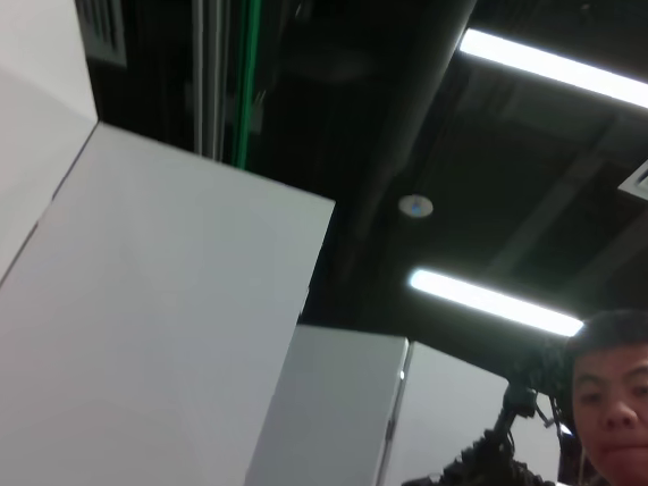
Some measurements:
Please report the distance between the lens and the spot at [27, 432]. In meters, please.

Roughly 0.830 m

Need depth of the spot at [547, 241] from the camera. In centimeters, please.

Roughly 403.8 cm

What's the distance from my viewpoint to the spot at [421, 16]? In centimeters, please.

Roughly 262.9 cm

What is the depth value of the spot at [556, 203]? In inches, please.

Roughly 146.3 in

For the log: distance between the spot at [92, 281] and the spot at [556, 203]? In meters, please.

Roughly 3.196 m

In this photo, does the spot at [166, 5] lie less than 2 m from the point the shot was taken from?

No

